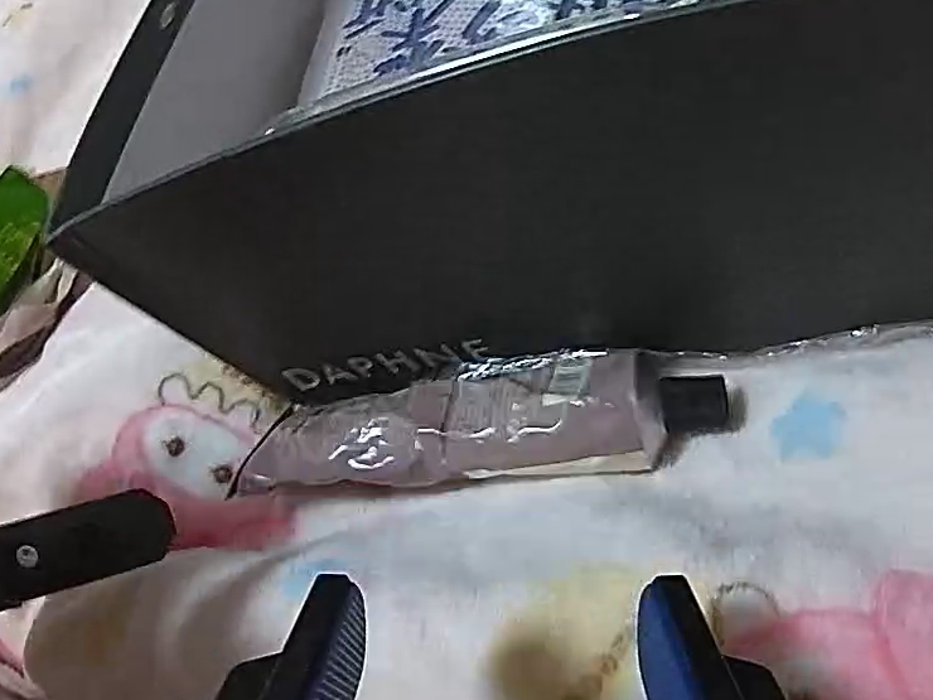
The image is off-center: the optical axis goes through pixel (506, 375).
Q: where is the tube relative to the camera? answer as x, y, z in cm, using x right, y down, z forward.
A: [-0.3, 0.9, 20.1]
